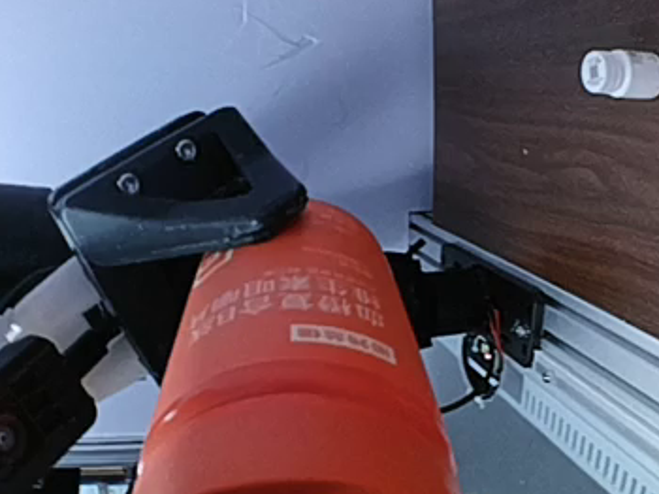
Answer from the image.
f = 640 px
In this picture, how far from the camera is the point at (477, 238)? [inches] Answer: 25.1 inches
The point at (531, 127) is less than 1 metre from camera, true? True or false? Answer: true
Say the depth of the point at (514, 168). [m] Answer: 0.550 metres
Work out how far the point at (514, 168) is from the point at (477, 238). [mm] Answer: 107 millimetres
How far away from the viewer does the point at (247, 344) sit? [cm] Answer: 9.4 centimetres
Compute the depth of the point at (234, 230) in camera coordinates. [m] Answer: 0.142 metres
